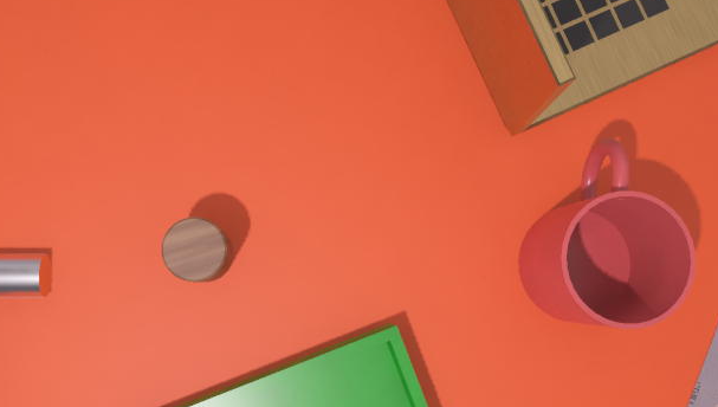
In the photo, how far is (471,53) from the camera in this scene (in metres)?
0.554

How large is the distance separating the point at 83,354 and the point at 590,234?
337 millimetres

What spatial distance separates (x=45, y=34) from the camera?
0.534m

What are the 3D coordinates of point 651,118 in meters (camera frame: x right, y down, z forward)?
(0.198, -0.057, 0.563)

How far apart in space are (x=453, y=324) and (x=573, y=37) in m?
0.206

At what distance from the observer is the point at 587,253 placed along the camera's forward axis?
0.545 m

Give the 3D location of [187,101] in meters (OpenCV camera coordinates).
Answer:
(-0.112, -0.066, 0.538)

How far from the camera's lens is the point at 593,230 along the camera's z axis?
1.796 feet

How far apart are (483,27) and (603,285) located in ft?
0.645

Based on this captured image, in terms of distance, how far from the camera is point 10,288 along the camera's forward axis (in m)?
0.493

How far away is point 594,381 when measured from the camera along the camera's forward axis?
21.31 inches

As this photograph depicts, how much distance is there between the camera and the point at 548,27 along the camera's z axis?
13.45 inches

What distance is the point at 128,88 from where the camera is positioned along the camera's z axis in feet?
1.756

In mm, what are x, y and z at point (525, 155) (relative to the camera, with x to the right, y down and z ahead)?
(112, -32, 553)

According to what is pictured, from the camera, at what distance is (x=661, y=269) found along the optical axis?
500mm
